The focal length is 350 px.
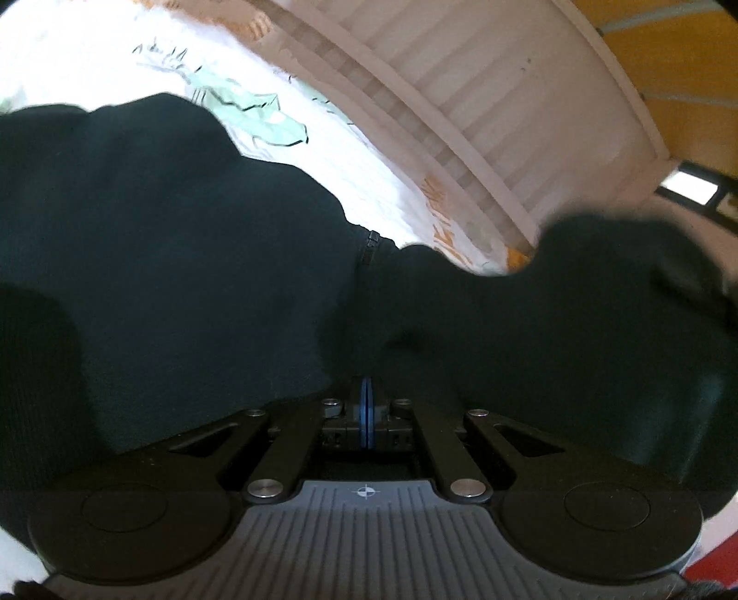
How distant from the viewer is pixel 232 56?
0.476 metres

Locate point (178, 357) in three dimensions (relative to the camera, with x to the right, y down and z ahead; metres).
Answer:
(-0.058, 0.016, 0.096)

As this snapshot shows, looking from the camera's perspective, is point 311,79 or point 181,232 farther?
point 311,79

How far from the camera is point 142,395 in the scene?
7.9cm

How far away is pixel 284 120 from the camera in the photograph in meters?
0.429

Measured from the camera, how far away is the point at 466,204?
3.742 feet

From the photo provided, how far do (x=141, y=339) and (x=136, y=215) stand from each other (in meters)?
0.059

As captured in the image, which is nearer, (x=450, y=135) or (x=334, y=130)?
(x=334, y=130)

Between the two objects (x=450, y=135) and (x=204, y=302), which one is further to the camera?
(x=450, y=135)

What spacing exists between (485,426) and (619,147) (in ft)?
4.903

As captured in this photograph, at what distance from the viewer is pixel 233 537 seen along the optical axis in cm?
4.5

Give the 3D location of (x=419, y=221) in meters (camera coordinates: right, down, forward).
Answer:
(0.099, -0.153, 0.593)

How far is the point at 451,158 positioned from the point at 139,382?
1.233 meters

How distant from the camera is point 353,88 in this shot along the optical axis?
99.7cm

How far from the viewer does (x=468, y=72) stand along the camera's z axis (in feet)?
3.117

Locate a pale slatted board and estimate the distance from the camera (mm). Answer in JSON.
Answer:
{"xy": [461, 92], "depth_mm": 993}

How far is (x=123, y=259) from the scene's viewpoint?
0.099 m

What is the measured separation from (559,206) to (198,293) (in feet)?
4.553
